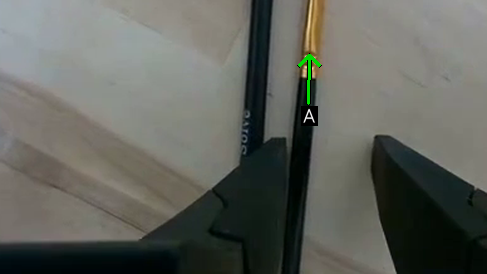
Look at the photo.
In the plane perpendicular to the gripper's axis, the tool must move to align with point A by 0.008 m to the left and 0.027 m up.
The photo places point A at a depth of 0.107 m.
